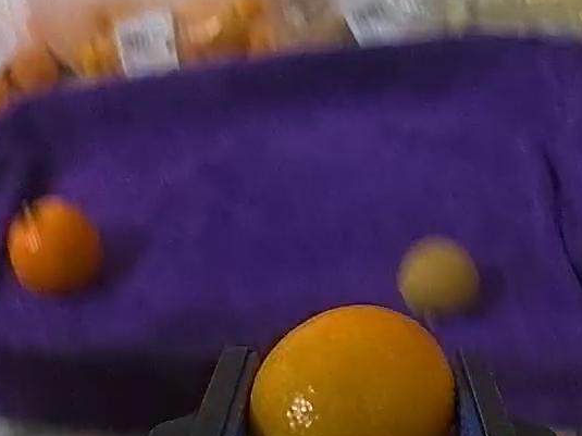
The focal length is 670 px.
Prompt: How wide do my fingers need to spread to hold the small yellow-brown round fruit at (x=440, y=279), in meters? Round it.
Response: Around 0.03 meters across.

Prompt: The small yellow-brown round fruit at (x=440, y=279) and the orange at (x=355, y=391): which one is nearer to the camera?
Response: the orange

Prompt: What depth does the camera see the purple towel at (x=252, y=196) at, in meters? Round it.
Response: Roughly 0.32 meters from the viewpoint.

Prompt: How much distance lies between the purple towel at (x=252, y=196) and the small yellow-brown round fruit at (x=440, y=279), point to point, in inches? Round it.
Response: Estimated: 5 inches.

